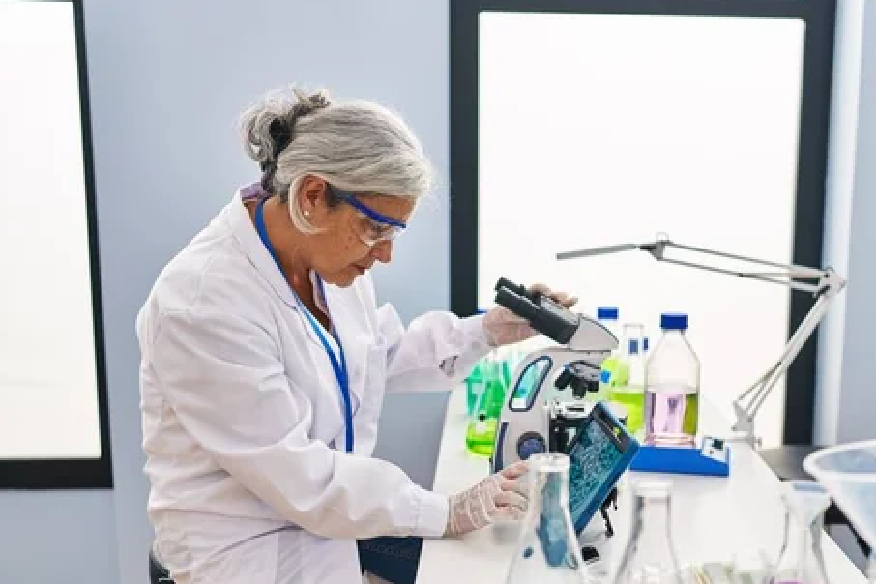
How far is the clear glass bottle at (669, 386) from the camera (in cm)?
210.4
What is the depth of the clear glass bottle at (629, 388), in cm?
239.3
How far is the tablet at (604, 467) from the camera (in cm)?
159.1
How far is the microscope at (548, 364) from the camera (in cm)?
189.5
